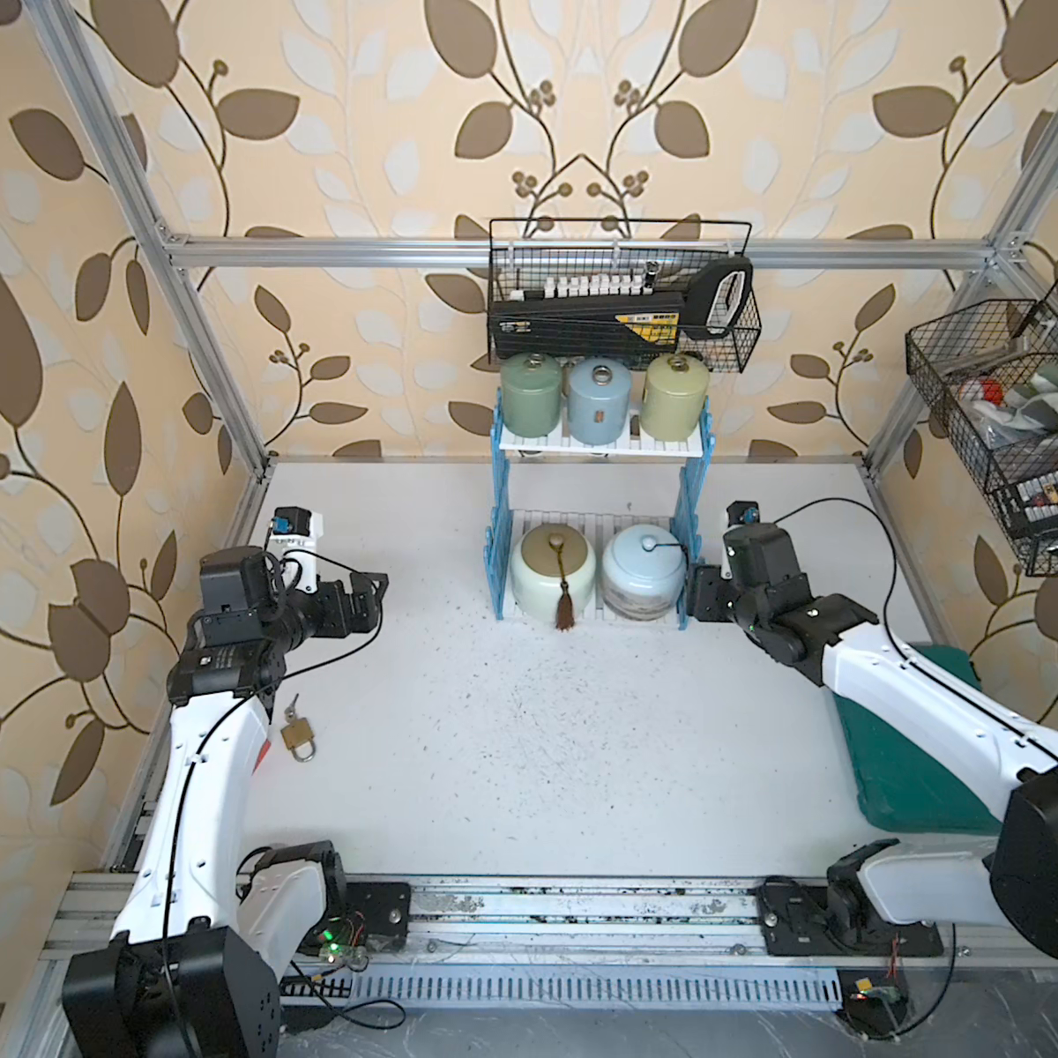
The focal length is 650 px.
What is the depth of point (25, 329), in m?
0.709
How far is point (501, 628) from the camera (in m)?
1.008
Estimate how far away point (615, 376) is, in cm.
82.0
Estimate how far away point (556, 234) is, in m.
0.930
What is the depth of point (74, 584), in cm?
78.7
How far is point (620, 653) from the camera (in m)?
0.983
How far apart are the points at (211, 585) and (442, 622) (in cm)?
46.7
